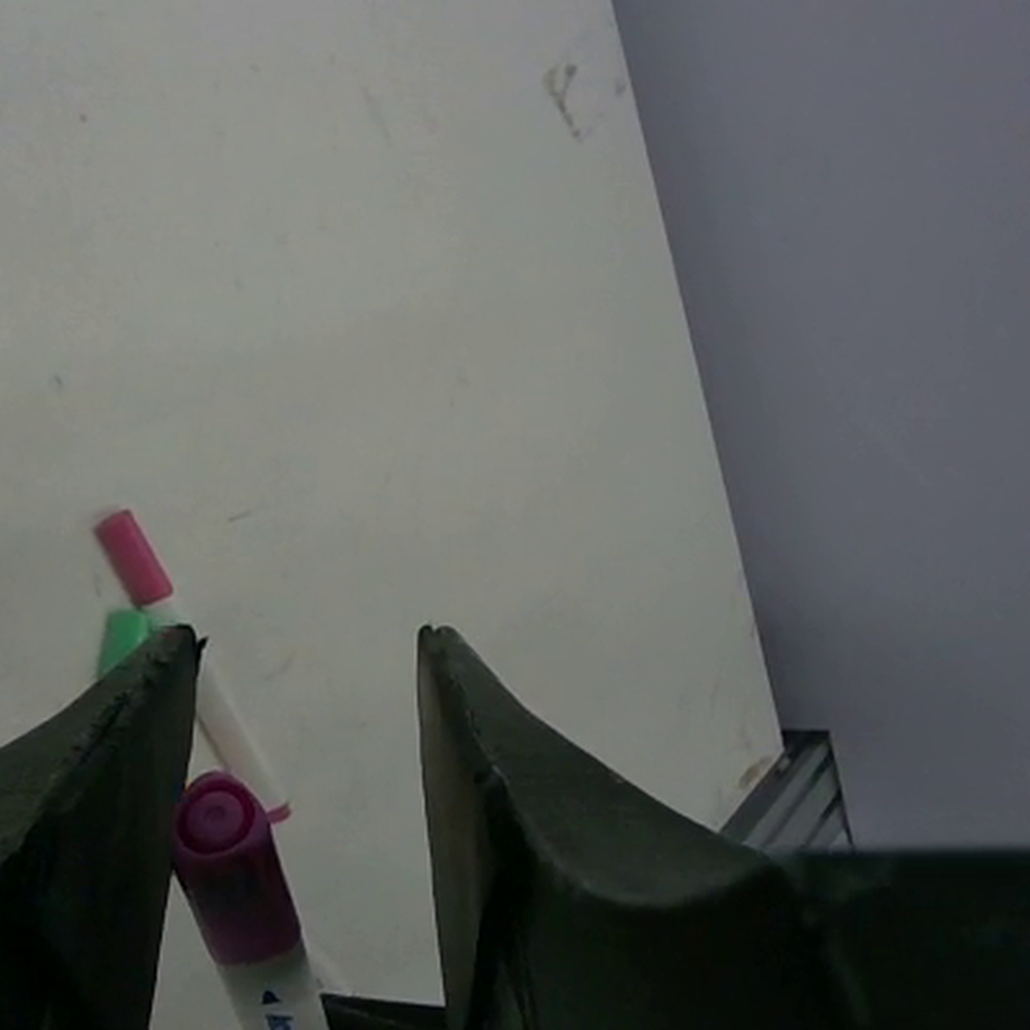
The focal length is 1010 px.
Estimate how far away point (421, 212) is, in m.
0.466
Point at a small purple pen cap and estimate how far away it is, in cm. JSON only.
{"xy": [230, 871], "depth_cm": 12.8}
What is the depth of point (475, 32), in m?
0.518
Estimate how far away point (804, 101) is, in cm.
62.2
